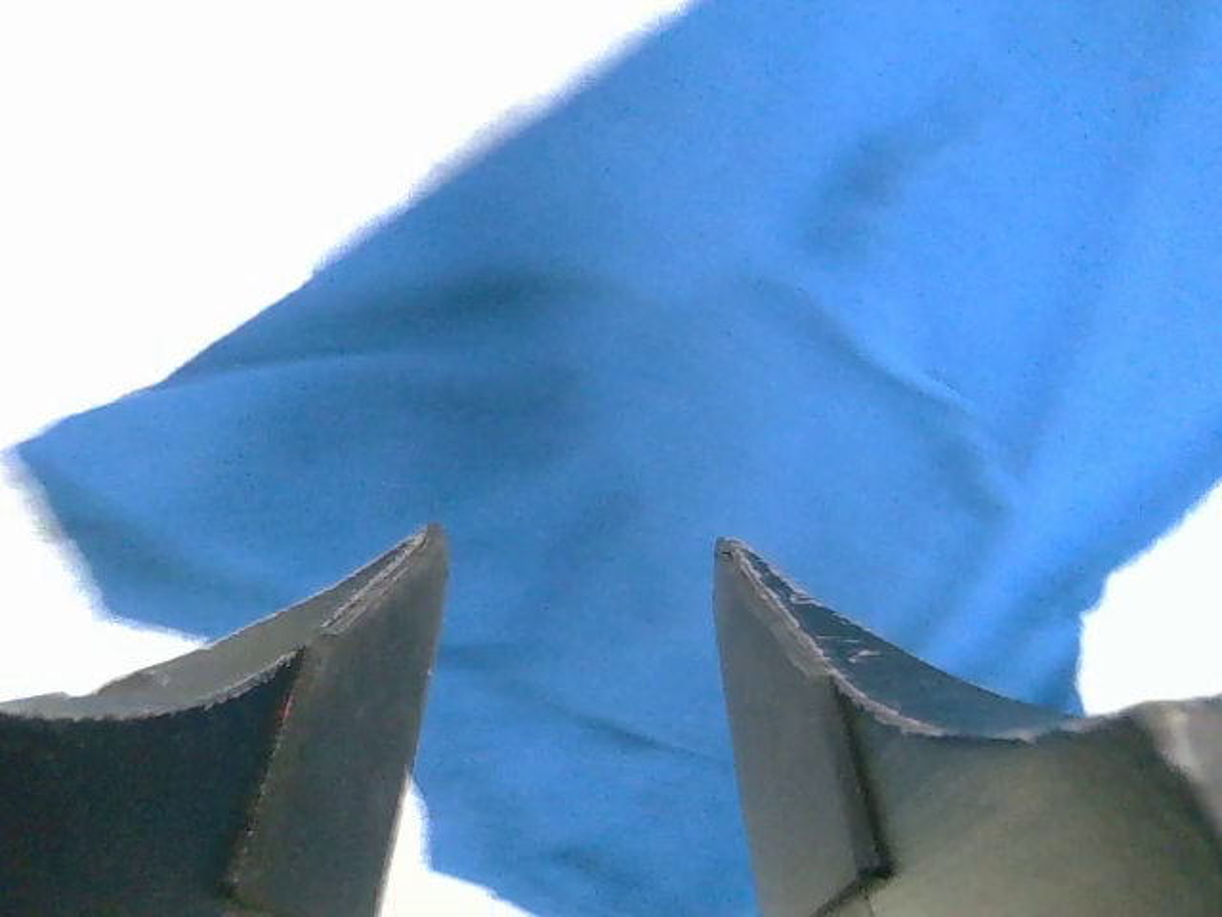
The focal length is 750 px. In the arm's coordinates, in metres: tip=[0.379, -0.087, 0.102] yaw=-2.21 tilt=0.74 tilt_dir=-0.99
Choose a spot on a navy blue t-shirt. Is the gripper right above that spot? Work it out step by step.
Navy blue t-shirt: at (764, 480)
Spot straight below the gripper: (505, 466)
Error right in the picture ≈ 0.093 m
Error up in the picture ≈ -0.011 m
Picture right, in the arm's axes = (cos(yaw), sin(yaw)) = (cos(-2.21), sin(-2.21)) = (-0.597, -0.803)
Picture up, in the arm's axes = (-sin(yaw), cos(yaw)) = (0.803, -0.597)
Move = error right × picture right + error up × picture up = 0.093 × (-0.597, -0.803) + (-0.011) × (0.803, -0.597) = (-0.064, -0.068) m
Goal = tip + move = (0.379, -0.087) + (-0.064, -0.068) = (0.315, -0.155) m
Length of the move = √((-0.064)² + (-0.068)²) = 0.093 m
Lined up (within 0.02 m)? 0.093 ≥ 0.02, so no
